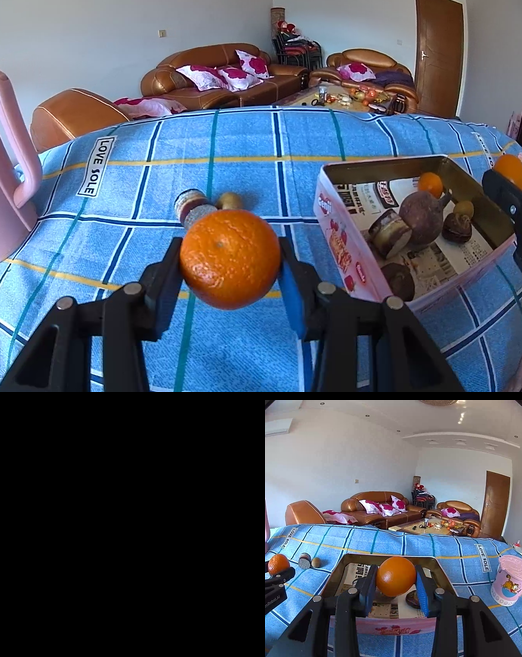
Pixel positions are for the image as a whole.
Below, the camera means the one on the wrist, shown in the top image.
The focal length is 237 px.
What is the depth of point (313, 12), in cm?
312.4
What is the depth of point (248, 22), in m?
3.118
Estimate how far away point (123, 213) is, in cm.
24.2
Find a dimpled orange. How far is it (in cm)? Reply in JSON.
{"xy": [230, 259], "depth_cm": 8.9}
